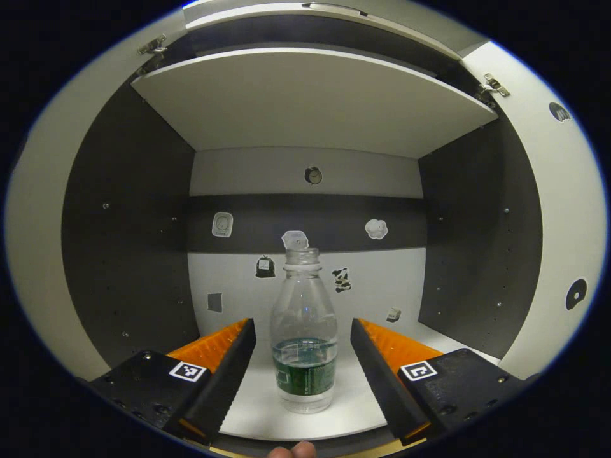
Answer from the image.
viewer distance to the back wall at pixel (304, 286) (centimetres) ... 16.8
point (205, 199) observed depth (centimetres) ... 33.3
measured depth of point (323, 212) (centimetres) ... 36.4
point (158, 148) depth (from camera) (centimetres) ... 20.8
